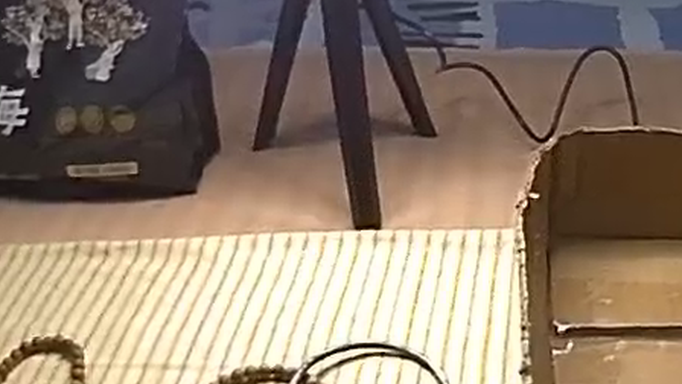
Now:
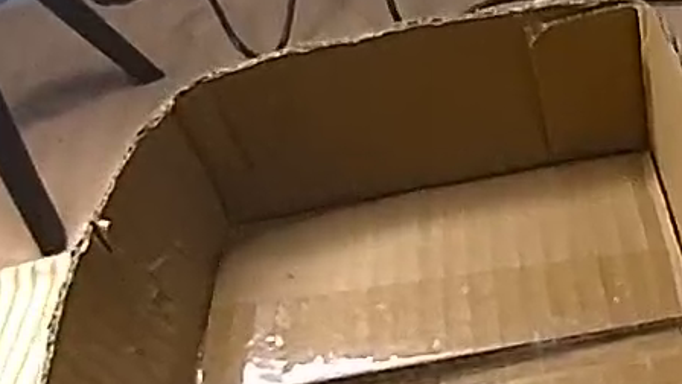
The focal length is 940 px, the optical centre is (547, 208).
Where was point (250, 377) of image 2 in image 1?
[595, 318]
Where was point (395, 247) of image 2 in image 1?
[673, 266]
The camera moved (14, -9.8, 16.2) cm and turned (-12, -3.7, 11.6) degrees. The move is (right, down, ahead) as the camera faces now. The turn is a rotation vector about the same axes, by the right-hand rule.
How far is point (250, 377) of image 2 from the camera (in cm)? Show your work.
Same point in image 1: (595, 318)
Lens distortion: too large to triangulate
Estimated depth ≈ 27.5 cm
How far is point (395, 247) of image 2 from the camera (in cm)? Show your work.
Same point in image 1: (673, 266)
Lens distortion: small
Corrected for the turn = (673, 266) rotated by (12, 3.7, -11.6) degrees = (726, 35)
Shift in x = 726 - 395 = 331 px
Pixels from centre = 726 - 547 = 179 px
Depth = (focal length × move right - pixels from centre × move ahead) / shift = (940 × 14 - 179 × 16.2) / 331 = (13160 - 2899.8) / 331 = 10260.2 / 331 = 31.0 cm
